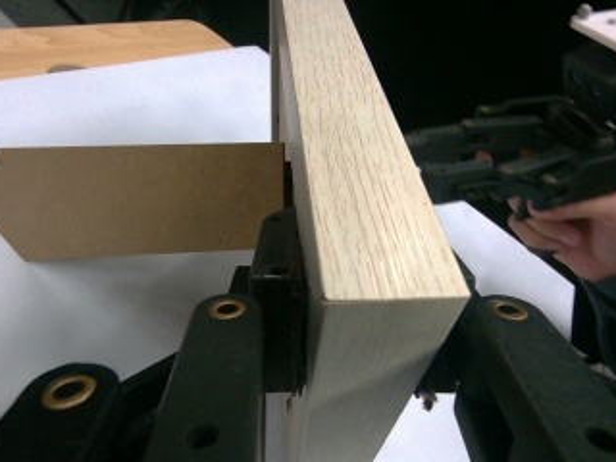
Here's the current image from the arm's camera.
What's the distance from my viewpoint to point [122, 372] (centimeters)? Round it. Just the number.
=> 21
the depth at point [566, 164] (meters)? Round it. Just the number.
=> 0.23
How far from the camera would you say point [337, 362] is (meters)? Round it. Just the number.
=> 0.07
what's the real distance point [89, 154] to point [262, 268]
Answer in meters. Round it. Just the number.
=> 0.18
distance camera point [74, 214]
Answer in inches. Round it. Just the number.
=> 9
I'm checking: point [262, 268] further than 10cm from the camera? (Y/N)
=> N
